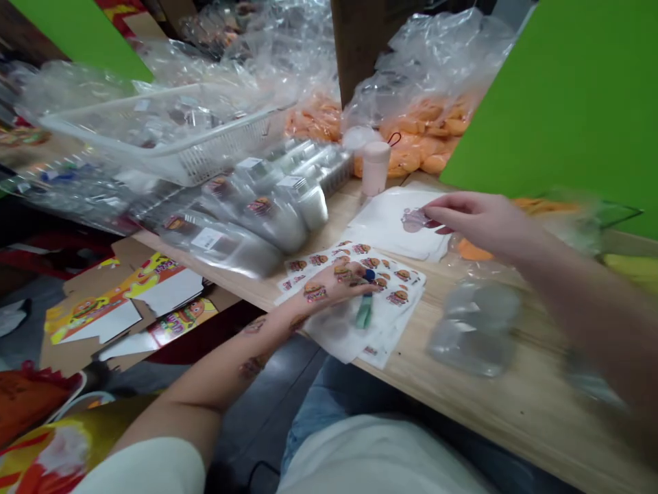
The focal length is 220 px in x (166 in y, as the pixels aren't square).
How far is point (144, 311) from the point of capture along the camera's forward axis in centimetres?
53.4

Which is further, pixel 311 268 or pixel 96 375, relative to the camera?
pixel 96 375

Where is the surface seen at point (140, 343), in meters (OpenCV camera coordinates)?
(-0.446, 0.304, 0.509)

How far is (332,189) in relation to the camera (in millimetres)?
562

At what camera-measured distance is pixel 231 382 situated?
0.248 metres

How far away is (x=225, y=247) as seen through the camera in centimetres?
32.5

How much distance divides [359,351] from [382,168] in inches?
19.26

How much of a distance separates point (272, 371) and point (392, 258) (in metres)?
0.966

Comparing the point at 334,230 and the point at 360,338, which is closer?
the point at 360,338

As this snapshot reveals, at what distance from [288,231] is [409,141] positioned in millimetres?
438

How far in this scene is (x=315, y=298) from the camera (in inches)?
11.90

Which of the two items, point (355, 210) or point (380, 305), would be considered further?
point (355, 210)

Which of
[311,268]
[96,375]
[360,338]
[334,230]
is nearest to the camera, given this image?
[360,338]

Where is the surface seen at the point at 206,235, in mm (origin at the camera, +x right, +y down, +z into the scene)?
(-182, -22, 318)

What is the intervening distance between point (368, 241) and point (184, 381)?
40.7 centimetres

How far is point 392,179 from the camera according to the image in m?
0.581

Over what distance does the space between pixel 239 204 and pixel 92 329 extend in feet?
1.884

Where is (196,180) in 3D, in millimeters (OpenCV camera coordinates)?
(-294, -196, 474)

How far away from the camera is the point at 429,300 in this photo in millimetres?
398

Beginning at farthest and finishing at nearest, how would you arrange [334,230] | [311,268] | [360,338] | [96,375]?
[96,375] → [334,230] → [311,268] → [360,338]

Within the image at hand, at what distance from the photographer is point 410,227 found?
0.263 metres

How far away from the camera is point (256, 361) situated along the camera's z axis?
266 mm

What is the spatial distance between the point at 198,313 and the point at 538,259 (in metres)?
0.649
